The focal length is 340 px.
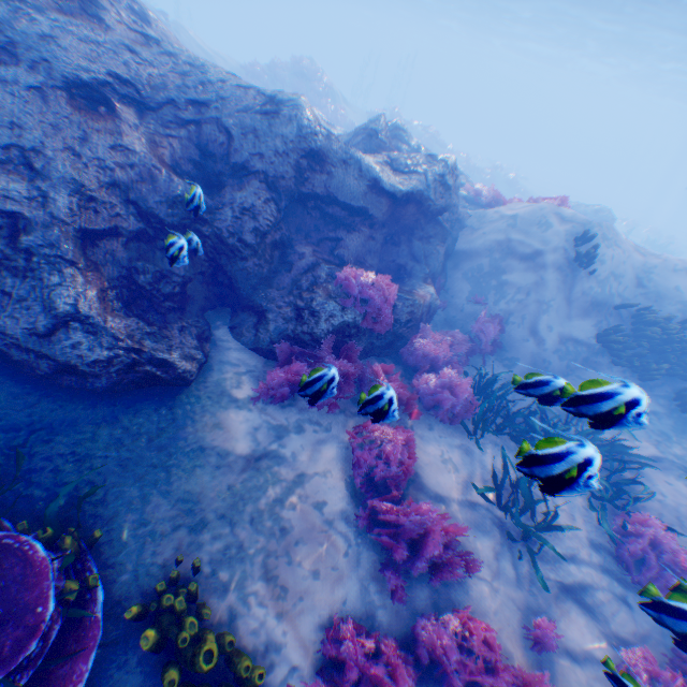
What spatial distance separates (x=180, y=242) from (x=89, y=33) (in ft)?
14.9

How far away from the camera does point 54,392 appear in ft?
14.1

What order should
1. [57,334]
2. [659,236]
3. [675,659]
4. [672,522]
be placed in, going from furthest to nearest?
[659,236] > [672,522] > [675,659] > [57,334]

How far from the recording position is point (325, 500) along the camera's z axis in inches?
184

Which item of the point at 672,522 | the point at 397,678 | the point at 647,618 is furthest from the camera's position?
the point at 672,522

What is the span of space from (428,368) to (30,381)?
21.6ft

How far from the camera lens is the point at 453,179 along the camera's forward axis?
8719mm

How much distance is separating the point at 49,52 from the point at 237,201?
123 inches

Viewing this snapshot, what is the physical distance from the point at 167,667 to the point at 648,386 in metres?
12.2

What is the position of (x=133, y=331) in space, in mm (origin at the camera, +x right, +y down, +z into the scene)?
(-2964, -174, 4852)

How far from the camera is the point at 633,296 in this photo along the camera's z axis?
10.2 metres

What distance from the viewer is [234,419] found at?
16.3 ft

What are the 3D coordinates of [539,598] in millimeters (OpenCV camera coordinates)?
(2852, 3711, 5000)

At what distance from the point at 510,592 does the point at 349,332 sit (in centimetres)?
457

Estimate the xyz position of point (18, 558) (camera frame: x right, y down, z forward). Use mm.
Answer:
(-2690, 1783, 2846)

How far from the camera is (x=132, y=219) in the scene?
516 cm

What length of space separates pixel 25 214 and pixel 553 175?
2637 inches

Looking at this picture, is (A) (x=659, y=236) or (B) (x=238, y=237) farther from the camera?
(A) (x=659, y=236)

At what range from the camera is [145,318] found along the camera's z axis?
5152 mm

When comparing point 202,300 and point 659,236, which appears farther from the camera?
point 659,236

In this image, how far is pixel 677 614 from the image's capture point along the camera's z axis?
2.86 meters

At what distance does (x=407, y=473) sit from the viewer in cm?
530

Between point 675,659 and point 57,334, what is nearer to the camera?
point 57,334
